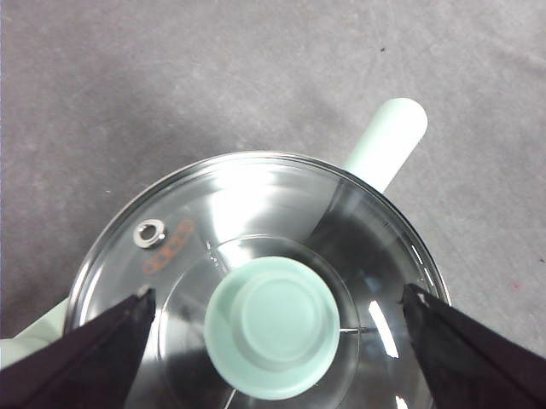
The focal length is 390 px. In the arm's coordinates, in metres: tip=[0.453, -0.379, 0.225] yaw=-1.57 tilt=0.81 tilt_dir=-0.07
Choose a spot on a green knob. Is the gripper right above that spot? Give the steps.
Green knob: pixel (273, 327)
Spot straight below the gripper: (282, 297)
Gap right in the image ≈ -0.002 m
Gap up in the image ≈ -0.009 m
Image right, in the arm's axes = (cos(yaw), sin(yaw)) = (cos(-1.57), sin(-1.57)) = (0.001, -1.000)
Image up, in the arm's axes = (-sin(yaw), cos(yaw)) = (1.000, 0.001)
Move = gap right × image right + gap up × image up = -0.002 × (0.001, -1.000) + (-0.009) × (1.000, 0.001) = (-0.009, 0.002) m
Goal = tip + move = (0.453, -0.379) + (-0.009, 0.002) = (0.444, -0.377) m
Length of the move = √((-0.009)² + 0.002²) = 0.009 m
Lined up (within 0.02 m)? 0.009 < 0.02, so yes
